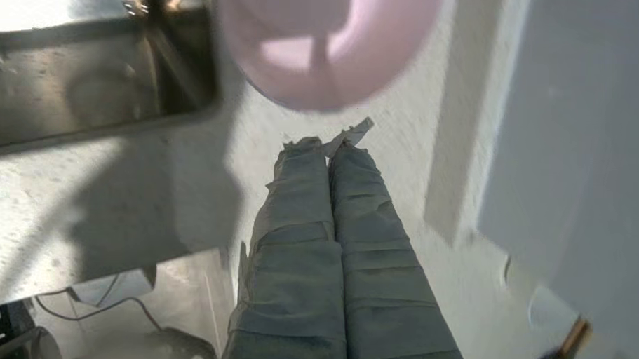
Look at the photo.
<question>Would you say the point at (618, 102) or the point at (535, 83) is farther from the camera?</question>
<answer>point at (535, 83)</answer>
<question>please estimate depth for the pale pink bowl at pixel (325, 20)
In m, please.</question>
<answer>0.273</answer>
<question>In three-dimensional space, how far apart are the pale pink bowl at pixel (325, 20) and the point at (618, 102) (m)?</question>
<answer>0.161</answer>
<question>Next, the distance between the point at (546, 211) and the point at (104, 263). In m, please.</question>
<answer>0.285</answer>
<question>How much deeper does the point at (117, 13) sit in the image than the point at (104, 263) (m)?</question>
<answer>0.109</answer>
